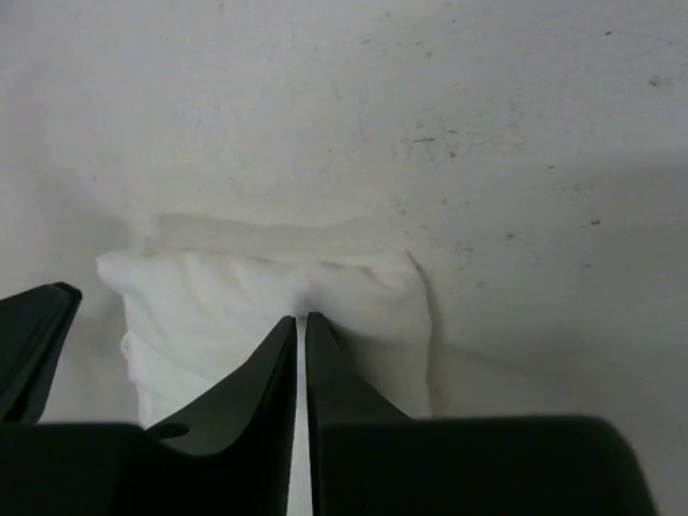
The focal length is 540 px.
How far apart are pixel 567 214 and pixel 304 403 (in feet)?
0.225

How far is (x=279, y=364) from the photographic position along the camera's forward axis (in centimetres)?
10.8

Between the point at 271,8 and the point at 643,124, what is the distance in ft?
0.387

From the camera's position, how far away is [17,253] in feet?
1.419

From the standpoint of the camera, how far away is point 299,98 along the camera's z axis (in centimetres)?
16.7

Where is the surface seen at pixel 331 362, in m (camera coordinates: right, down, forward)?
(-0.003, 0.021, 0.108)

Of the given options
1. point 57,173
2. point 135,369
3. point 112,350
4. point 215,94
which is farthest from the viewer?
point 57,173

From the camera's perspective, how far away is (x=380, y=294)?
0.472 ft

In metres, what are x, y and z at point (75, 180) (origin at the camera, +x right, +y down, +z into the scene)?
(-0.162, -0.047, 0.314)

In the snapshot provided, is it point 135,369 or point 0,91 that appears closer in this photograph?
point 135,369

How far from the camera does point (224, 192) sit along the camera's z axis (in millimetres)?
203

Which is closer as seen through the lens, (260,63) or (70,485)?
(70,485)

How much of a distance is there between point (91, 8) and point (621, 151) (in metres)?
0.265

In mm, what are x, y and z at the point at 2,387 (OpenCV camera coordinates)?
(-144, 55, 218)

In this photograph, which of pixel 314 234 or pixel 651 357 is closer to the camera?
pixel 651 357

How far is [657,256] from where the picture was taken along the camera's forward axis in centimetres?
10.4

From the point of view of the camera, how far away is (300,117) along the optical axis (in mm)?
168

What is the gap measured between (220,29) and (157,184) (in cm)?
8.0

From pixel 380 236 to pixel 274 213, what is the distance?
0.048 metres

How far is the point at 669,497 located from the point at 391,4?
128 mm

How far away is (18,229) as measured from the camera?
1.374 feet

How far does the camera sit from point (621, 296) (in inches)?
4.30

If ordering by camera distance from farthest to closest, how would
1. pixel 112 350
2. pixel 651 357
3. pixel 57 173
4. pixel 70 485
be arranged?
pixel 57 173
pixel 112 350
pixel 651 357
pixel 70 485
